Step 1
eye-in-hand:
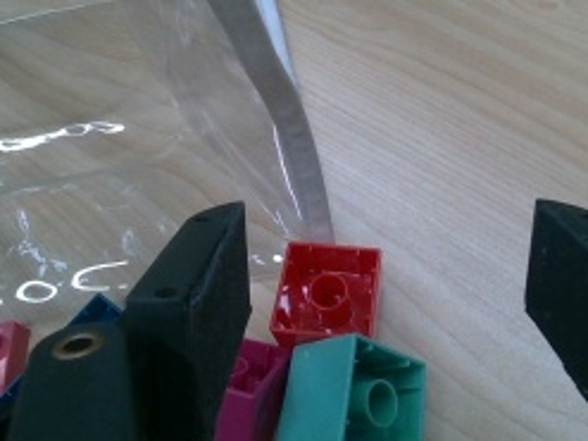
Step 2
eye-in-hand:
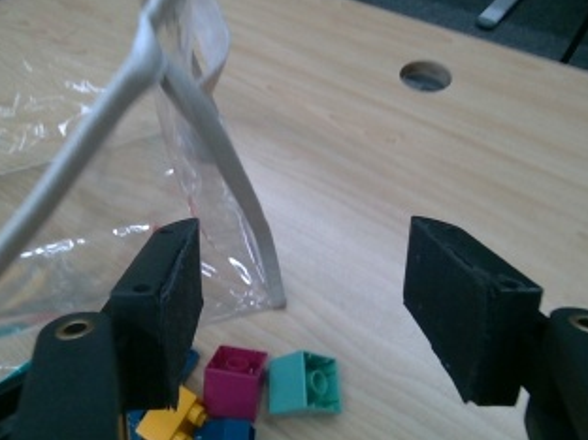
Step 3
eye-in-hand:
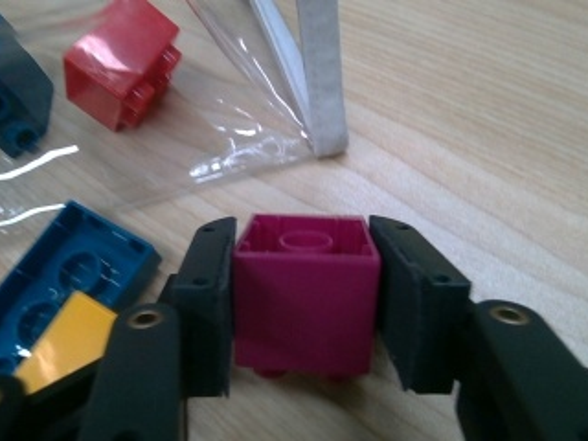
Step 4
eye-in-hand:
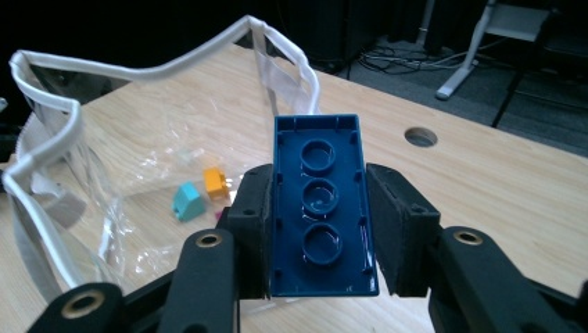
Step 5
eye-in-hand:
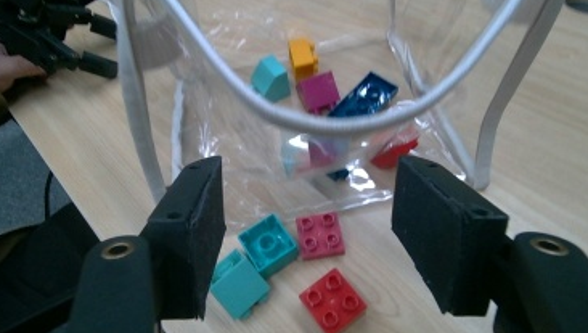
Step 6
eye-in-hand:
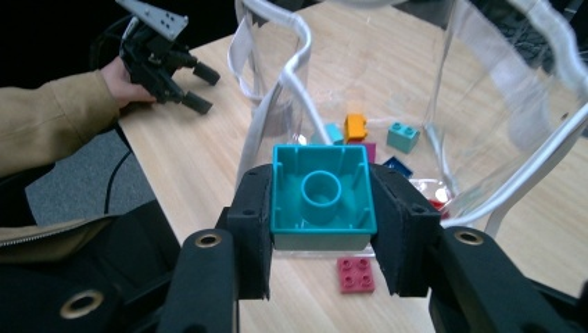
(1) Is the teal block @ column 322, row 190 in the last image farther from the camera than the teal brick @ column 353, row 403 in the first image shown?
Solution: no
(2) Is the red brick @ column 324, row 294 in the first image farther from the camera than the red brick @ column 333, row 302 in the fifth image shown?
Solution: no
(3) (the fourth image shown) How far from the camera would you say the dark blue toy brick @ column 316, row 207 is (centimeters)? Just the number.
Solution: 9.4
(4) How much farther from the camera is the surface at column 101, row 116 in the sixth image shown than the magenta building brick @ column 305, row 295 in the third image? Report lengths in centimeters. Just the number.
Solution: 34.4
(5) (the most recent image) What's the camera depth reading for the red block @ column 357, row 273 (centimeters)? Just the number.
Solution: 28.4
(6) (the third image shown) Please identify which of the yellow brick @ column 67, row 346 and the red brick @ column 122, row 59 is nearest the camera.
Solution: yellow brick
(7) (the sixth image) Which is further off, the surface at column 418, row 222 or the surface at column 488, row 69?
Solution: surface at column 488, row 69
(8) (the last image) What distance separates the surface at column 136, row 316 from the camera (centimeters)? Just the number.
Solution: 6.0
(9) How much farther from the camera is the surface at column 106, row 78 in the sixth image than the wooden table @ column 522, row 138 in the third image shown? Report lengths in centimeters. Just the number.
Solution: 28.6
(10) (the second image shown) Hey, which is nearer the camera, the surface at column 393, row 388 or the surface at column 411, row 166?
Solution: surface at column 393, row 388
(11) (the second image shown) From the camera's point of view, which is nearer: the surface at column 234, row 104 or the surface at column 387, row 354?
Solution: surface at column 387, row 354
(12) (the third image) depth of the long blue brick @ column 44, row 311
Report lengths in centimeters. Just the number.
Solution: 10.2
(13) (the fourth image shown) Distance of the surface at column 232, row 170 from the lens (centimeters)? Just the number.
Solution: 43.1
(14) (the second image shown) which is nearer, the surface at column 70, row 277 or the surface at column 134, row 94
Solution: surface at column 134, row 94
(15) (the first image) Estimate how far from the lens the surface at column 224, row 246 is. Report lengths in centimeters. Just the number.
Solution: 8.8
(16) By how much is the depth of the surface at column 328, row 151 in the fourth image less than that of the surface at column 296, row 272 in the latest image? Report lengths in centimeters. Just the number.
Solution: 19.1
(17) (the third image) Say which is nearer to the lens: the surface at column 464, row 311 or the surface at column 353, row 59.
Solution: surface at column 464, row 311
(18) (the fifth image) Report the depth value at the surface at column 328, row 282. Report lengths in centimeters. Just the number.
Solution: 22.8
